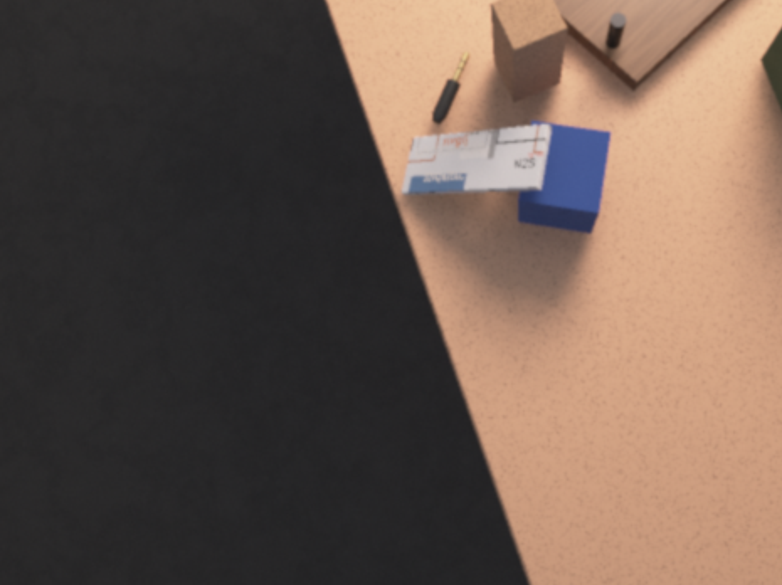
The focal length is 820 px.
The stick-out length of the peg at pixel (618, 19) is 39 millimeters.
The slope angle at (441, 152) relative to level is 34°.
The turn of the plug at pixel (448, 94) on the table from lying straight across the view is 66°.
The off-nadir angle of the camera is 13°.
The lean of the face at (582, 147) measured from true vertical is 90°.
